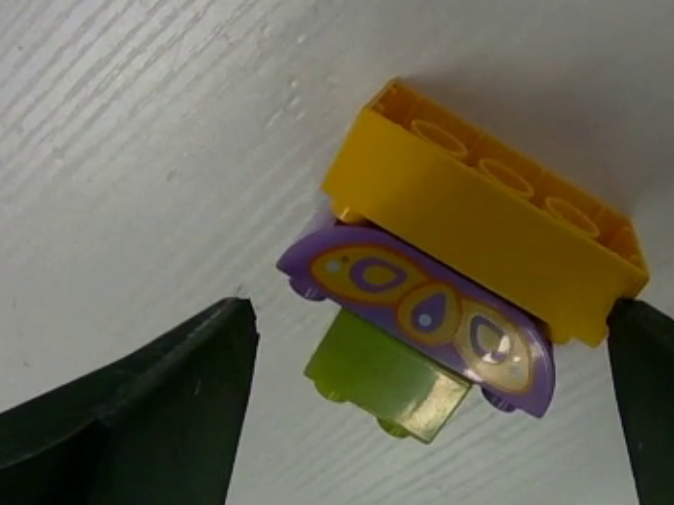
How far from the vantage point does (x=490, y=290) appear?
14.3cm

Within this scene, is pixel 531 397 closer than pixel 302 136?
Yes

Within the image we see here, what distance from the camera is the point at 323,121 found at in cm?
17.2

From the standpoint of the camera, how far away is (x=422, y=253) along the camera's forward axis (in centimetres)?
14.5

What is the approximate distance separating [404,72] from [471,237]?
4.4 centimetres

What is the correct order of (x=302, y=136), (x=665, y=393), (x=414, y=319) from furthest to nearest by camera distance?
1. (x=302, y=136)
2. (x=414, y=319)
3. (x=665, y=393)

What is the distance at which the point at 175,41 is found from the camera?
0.174 metres

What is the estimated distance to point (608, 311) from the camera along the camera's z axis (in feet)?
0.458

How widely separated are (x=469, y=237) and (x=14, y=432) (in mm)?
81

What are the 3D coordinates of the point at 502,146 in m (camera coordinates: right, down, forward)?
(0.036, -0.023, 0.162)

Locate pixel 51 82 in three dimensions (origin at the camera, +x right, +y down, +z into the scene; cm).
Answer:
(-6.6, -4.0, 18.5)

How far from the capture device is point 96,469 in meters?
0.088

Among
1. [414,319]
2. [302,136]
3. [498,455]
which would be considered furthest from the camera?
[498,455]

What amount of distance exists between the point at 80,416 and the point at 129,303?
11.3 centimetres

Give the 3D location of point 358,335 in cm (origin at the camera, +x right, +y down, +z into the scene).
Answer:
(0.5, 1.6, 15.5)

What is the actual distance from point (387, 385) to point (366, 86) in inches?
2.53

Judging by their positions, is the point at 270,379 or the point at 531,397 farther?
the point at 270,379

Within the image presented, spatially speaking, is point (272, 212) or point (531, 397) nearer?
point (531, 397)

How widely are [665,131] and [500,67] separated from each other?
38mm

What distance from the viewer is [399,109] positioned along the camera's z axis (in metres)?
0.157

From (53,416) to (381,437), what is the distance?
0.392 feet

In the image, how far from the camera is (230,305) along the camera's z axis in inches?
5.89

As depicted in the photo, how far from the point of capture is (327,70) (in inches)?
6.60
